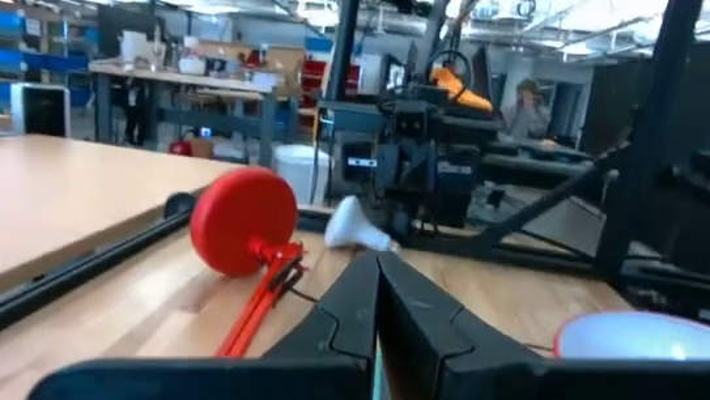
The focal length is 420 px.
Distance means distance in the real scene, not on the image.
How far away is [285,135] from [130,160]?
2.10 m

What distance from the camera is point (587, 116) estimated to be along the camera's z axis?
182.74 inches

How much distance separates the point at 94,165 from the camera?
1.03m

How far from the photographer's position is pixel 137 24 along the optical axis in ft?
10.12

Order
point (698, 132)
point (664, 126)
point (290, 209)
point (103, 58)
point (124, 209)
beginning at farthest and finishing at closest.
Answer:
1. point (698, 132)
2. point (103, 58)
3. point (124, 209)
4. point (664, 126)
5. point (290, 209)

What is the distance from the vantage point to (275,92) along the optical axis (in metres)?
2.73

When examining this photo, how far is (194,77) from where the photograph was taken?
2679mm

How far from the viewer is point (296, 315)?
1.607 ft

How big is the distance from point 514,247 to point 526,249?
0.02 meters

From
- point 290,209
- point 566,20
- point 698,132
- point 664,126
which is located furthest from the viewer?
point 566,20

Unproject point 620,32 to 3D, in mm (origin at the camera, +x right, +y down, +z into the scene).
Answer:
(2892, -1835, 4688)

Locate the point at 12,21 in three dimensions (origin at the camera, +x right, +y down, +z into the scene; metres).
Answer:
(-3.582, -1.866, 4.229)

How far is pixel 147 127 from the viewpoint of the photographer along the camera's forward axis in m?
3.47

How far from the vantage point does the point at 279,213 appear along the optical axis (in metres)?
0.57

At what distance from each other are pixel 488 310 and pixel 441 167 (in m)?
0.20

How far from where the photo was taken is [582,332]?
0.27 m

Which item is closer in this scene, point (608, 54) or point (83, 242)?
point (83, 242)

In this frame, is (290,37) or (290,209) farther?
(290,37)

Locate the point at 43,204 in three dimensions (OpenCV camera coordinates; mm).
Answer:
(-544, 8, 712)

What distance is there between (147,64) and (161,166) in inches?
82.66

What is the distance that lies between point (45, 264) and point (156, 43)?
2.81 m

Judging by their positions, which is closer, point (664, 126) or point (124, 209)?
point (664, 126)

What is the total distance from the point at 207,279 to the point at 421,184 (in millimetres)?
312
